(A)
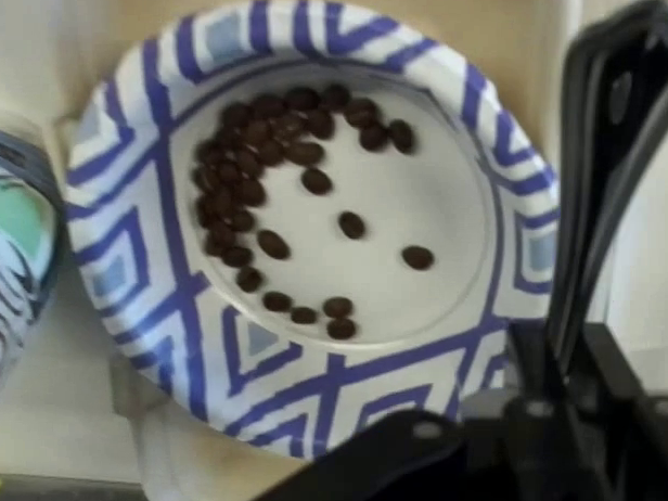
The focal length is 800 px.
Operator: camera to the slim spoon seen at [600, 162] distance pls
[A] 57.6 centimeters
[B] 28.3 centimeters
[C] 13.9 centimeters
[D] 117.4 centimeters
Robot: [C]
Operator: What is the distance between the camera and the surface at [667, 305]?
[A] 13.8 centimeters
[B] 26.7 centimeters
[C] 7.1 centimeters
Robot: [B]
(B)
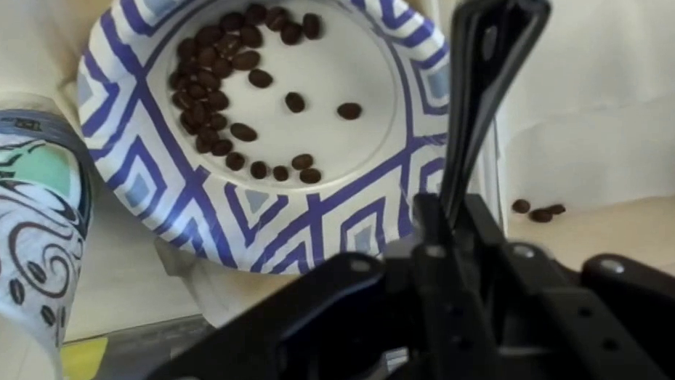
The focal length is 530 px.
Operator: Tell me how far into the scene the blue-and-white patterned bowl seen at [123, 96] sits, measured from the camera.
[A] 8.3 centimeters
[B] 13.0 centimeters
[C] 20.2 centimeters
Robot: [C]
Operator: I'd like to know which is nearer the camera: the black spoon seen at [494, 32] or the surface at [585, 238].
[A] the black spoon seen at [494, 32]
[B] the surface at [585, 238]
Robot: [A]
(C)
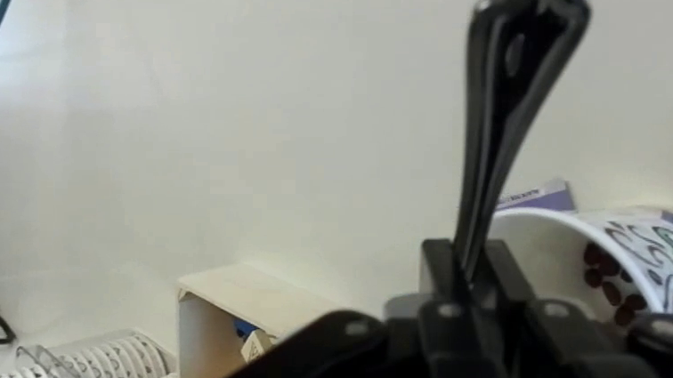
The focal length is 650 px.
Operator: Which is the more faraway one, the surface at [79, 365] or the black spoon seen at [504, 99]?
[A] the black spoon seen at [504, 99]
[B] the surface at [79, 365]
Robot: [B]
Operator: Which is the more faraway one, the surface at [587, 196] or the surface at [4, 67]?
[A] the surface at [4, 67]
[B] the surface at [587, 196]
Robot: [A]
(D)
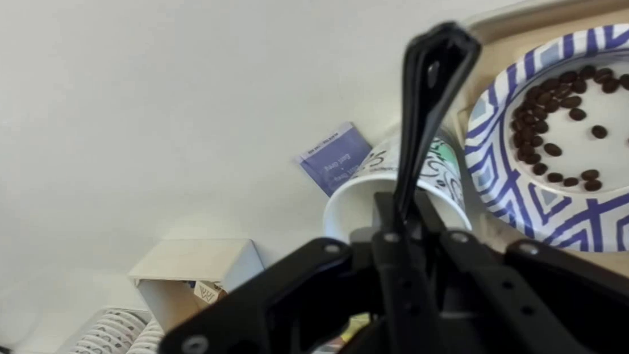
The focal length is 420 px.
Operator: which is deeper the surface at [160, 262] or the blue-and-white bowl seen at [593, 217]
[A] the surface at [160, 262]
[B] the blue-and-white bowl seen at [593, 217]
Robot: [A]
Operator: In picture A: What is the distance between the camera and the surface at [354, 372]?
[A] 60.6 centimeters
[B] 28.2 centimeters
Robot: [B]
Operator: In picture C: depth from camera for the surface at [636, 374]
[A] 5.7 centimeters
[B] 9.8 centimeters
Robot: [B]
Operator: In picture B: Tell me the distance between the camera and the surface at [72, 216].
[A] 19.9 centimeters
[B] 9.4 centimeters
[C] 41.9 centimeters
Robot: [A]
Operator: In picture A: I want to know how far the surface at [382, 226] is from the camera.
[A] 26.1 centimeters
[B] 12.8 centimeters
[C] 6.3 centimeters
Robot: [A]
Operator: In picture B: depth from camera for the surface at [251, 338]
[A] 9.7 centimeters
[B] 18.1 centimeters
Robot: [A]
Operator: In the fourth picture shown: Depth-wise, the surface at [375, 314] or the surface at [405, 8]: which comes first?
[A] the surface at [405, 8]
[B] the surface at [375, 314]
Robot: [B]
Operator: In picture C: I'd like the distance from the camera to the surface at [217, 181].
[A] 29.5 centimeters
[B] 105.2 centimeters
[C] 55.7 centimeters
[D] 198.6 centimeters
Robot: [C]
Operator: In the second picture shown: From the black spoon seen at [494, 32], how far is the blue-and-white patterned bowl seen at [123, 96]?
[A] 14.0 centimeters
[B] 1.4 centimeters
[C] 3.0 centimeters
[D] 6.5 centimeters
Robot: [A]
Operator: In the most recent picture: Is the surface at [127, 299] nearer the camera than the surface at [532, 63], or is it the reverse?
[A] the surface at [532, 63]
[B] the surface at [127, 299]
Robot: [A]
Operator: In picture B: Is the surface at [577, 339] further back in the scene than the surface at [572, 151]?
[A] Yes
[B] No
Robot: [B]
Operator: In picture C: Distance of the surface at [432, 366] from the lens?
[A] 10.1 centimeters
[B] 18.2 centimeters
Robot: [A]
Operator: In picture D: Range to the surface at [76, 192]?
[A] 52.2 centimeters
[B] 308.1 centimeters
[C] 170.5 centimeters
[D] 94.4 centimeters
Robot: [A]
